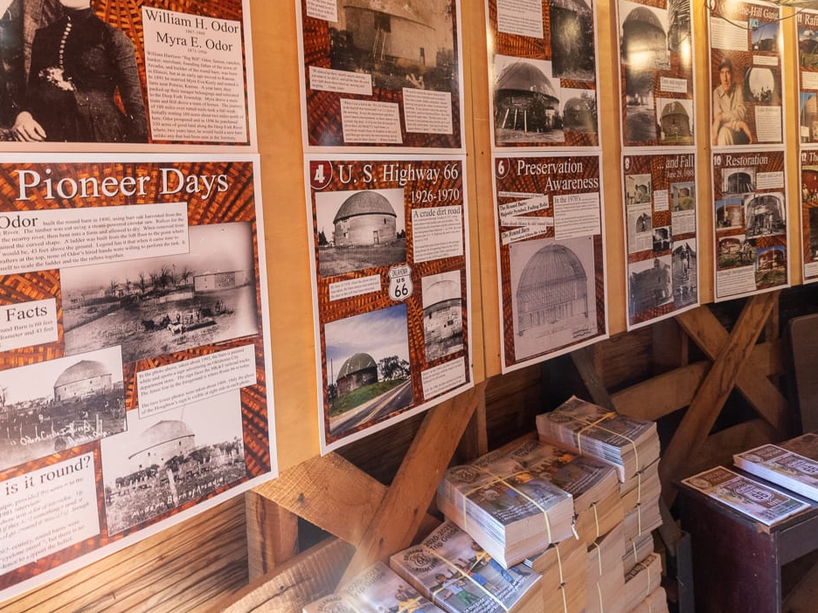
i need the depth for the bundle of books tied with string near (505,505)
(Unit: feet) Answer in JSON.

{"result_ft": 4.3}

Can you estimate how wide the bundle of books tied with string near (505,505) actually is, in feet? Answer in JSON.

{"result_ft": 0.6}

